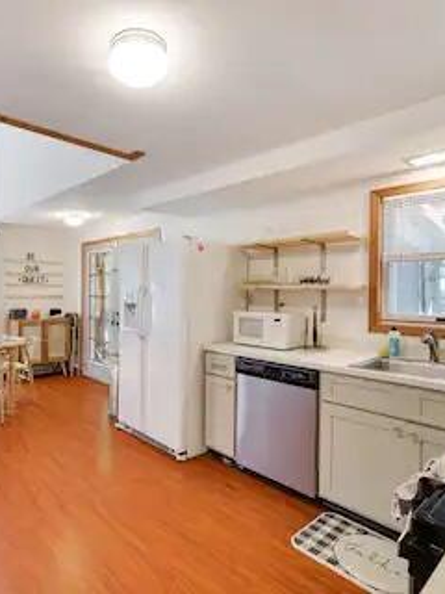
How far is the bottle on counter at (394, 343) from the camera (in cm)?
284.6
